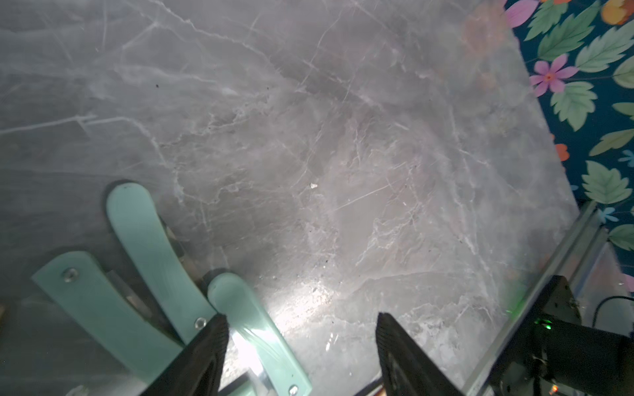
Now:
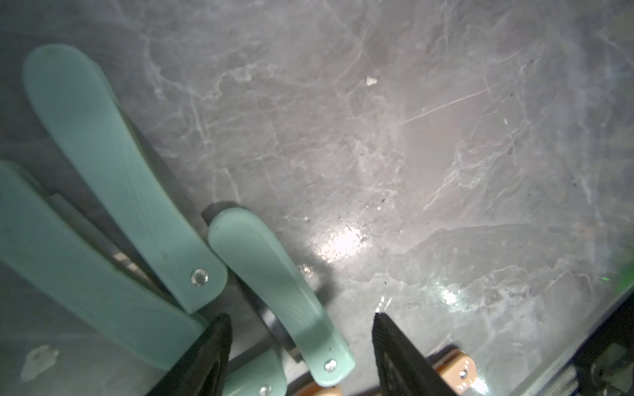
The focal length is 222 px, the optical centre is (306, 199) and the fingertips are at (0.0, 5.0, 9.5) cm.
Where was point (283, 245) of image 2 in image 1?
[258, 297]
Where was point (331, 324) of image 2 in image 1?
[294, 357]
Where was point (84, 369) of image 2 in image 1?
out of view
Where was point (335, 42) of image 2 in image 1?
[290, 165]
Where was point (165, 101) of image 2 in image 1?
[185, 207]
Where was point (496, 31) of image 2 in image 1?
[389, 151]
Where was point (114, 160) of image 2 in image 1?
[153, 247]
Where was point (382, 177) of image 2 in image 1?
[325, 245]
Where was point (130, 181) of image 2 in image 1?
[162, 259]
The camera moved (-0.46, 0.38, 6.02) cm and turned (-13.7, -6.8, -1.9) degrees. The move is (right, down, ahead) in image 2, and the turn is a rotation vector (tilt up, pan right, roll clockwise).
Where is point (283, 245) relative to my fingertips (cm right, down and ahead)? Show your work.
In image 1: (258, 297)
Lens distortion: small
With the camera's turn undone = (258, 297) rotated by (13.7, 6.8, 1.9) degrees = (285, 236)
Parallax in y = 236 - 245 = -9 px, too small to triangulate
Estimated depth ≈ 10.5 cm
Right of the camera = (x - centre x) * depth / focal length = (283 - 306) * 10.5 / 222 = -1.1 cm
Down from the camera = (y - centre y) * depth / focal length = (245 - 199) * 10.5 / 222 = 2.2 cm
From the fingertips = (right, down, depth) - fingertips = (-1.1, 2.2, 10.5) - (0.0, 5.0, 9.5) = (-1.1, -2.8, 1.0) cm
Between the fingers? no
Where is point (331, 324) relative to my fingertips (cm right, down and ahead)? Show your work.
In image 1: (294, 357)
Lens distortion: small, but non-square pixels can throw off triangulation
Estimated depth ≈ 10.7 cm
Right of the camera ≈ 1.2 cm
Down from the camera ≈ 5.7 cm
From the fingertips = (right, down, depth) - fingertips = (1.2, 5.7, 10.7) - (0.0, 5.0, 9.5) = (1.2, 0.7, 1.2) cm
Between the fingers? maybe
